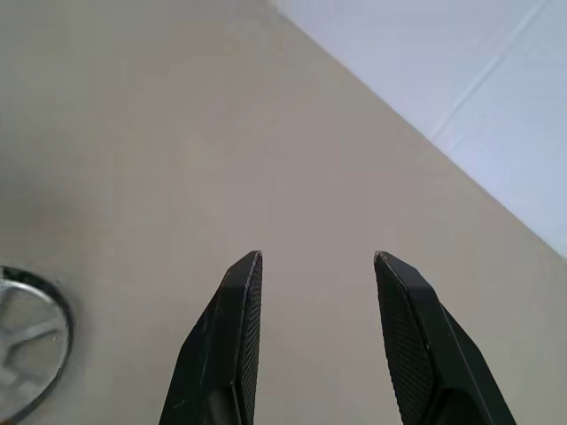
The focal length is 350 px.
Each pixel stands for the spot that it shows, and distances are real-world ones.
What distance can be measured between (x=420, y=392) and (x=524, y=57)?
0.510 meters

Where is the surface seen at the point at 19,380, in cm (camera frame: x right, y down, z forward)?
(-13.0, 8.6, 17.4)

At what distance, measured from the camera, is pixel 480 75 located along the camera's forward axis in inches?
18.32

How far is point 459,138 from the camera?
509 millimetres

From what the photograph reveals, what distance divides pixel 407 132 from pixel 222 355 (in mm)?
554

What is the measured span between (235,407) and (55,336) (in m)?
0.177

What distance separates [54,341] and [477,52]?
54.4 centimetres

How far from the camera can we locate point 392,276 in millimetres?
85

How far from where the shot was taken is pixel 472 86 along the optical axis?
0.475 meters

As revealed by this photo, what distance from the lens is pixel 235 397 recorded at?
0.202ft

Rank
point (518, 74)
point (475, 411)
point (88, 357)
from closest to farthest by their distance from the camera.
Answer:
point (475, 411) → point (88, 357) → point (518, 74)

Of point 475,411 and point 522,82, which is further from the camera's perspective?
point 522,82

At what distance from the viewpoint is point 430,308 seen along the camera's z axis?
73 mm

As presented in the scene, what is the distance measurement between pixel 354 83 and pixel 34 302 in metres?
0.541

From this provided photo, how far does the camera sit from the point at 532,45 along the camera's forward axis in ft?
1.387

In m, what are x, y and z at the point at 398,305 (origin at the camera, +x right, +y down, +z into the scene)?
(0.028, 0.022, 0.081)

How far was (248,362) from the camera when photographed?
7.2cm

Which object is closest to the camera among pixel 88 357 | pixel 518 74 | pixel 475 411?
pixel 475 411

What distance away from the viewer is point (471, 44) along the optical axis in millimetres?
457

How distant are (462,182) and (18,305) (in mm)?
526

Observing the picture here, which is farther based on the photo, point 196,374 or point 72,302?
point 72,302

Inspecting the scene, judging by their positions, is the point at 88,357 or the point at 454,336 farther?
the point at 88,357

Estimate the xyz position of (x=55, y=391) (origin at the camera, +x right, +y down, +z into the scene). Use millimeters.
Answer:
(-113, 92, 175)
